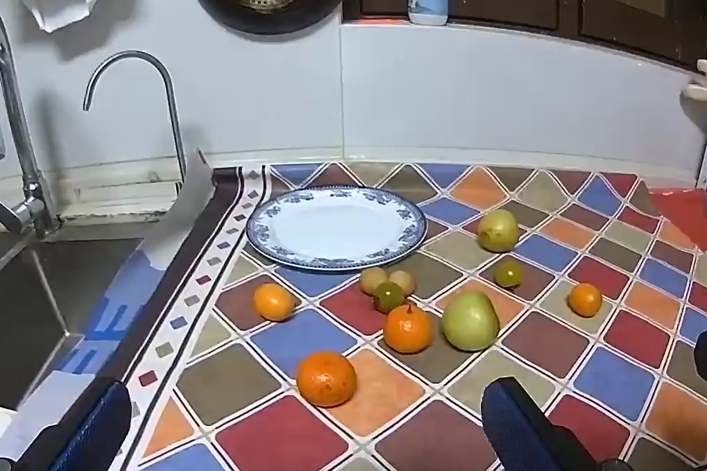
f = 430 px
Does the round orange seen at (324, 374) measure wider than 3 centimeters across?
Yes

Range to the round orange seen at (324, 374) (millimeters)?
It's about 285 millimeters away.

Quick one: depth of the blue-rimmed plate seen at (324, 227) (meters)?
0.533 meters or so.

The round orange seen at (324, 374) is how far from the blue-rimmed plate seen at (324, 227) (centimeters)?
It's about 27.4 centimeters.

